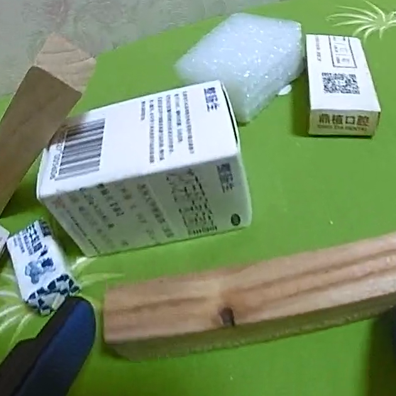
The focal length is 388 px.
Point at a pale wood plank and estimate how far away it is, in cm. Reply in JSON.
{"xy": [270, 300], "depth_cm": 10.4}
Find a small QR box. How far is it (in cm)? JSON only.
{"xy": [341, 86], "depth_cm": 16.4}
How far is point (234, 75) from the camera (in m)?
0.164
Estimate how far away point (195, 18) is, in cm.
25.9
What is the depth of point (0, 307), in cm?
13.0
